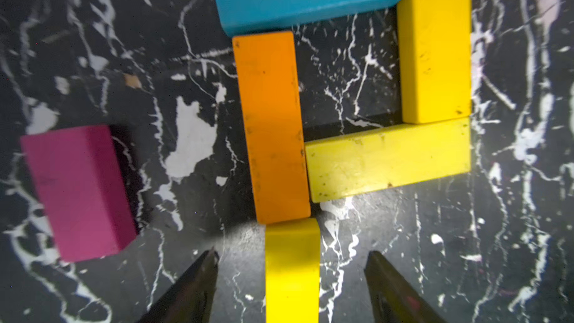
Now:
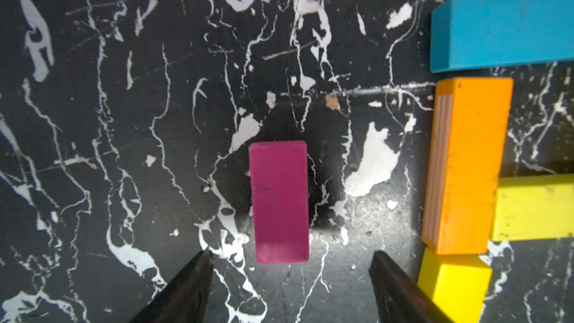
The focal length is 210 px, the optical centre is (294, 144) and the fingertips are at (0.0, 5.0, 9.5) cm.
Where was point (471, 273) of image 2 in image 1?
[296, 238]
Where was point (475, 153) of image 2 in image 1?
[272, 113]
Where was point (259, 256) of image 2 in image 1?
[63, 252]
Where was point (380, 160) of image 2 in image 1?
[198, 135]
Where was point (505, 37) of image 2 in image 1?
out of view
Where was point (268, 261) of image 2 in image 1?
[75, 257]
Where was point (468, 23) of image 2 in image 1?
out of view
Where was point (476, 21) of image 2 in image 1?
out of view
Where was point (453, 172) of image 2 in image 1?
[253, 136]
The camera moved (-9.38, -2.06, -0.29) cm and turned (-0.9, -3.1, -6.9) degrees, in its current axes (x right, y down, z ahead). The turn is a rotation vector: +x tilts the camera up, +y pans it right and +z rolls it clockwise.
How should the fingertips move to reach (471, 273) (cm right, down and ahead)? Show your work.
Same point in image 1: (296, 238)
Lens distortion: small
Without the rotation = (296, 238) rotated by (0.9, 3.1, 6.9) degrees = (296, 234)
Shift in x = 296 - 471 = -175 px
Pixels from centre = 296 - 294 = 2 px
Depth = (focal length * move right - pixels from centre * move ahead) / shift = (210 * (-9.38) - 2 * (-0.29)) / (-175) = (-1969.8 - (-0.58)) / (-175) = -1969.22 / (-175) = 11.3 cm
Right of the camera ≈ 9.6 cm
Down from the camera ≈ 6.5 cm
Offset = (right, down, depth) - fingertips = (9.6, 6.5, 11.3) - (0.0, 5.0, 9.5) = (9.6, 1.5, 1.8) cm
Between the fingers? no
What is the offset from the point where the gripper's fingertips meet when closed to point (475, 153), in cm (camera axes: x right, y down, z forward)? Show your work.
Same point in image 1: (272, 113)
Lens distortion: small
Without the rotation = (272, 113) rotated by (0.9, 3.1, 6.9) degrees = (287, 108)
Shift in x = 287 - 475 = -188 px
Pixels from centre = 287 - 294 = -7 px
Depth = (focal length * move right - pixels from centre * move ahead) / shift = (210 * (-9.38) - (-7) * (-0.29)) / (-188) = (-1969.8 - 2.03) / (-188) = -1971.83 / (-188) = 10.5 cm
Right of the camera = (x - centre x) * depth / focal length = (475 - 294) * 10.5 / 210 = 9.1 cm
Down from the camera = (y - centre y) * depth / focal length = (153 - 144) * 10.5 / 210 = 0.5 cm
Offset = (right, down, depth) - fingertips = (9.1, 0.5, 10.5) - (0.0, 5.0, 9.5) = (9.1, -4.5, 1.0) cm
Between the fingers? no
